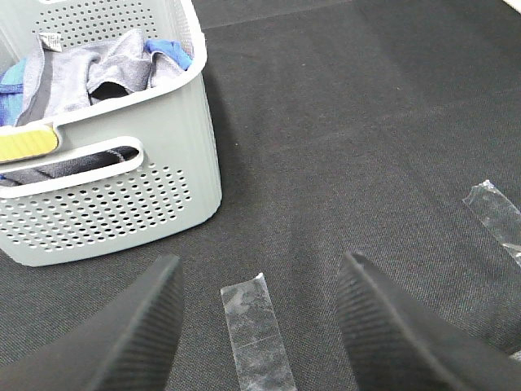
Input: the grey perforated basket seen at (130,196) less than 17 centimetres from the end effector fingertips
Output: no
